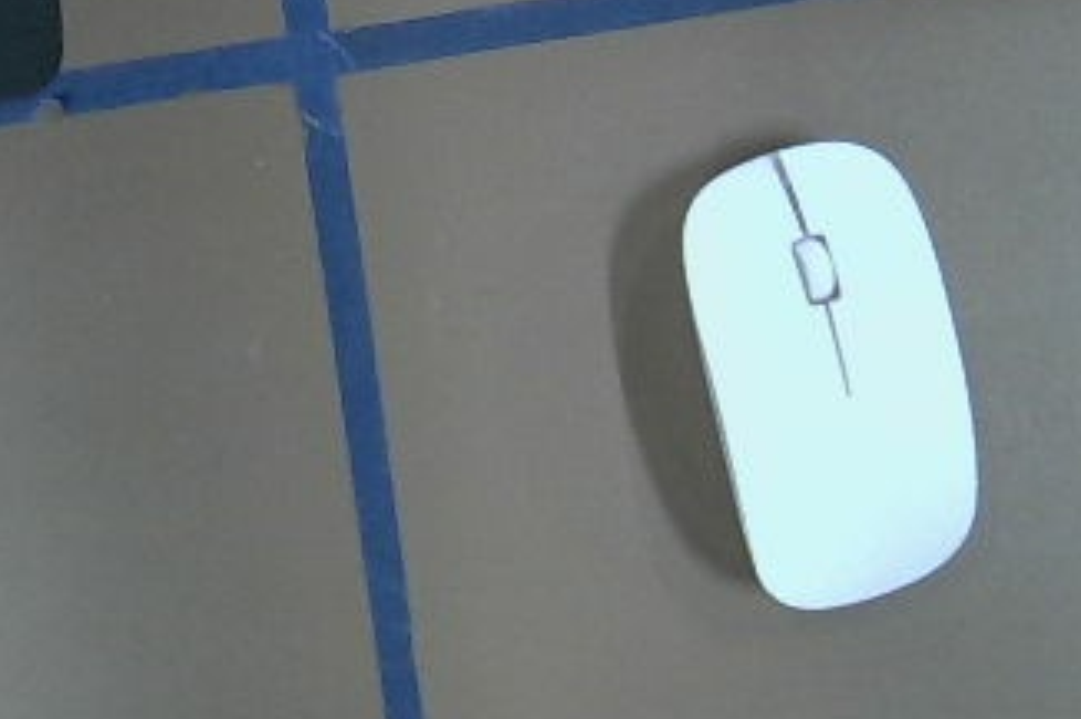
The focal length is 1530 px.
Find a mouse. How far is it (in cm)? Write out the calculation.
Pixel: (814, 273)
Endpoints: (783, 147), (887, 592)
Span in pixels = √((887 − 783)² + (592 − 147)²) = 457 px
True span ≈ 11.2 cm
Distance = focal length × true span / span in pixels = 1530 × 11.2 / 457 = 37.5 cm
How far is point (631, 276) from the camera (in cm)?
37.0
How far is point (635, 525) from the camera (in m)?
0.384
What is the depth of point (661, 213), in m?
0.367
